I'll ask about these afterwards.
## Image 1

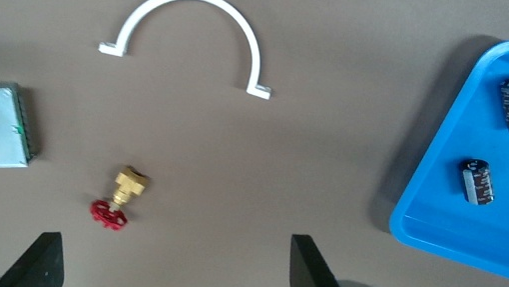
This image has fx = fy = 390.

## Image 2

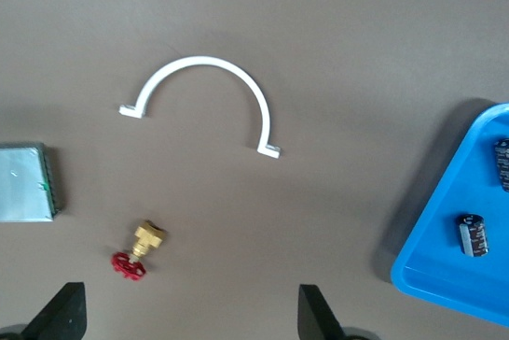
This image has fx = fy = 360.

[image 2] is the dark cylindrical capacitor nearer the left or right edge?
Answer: right
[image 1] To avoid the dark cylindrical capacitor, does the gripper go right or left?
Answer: left
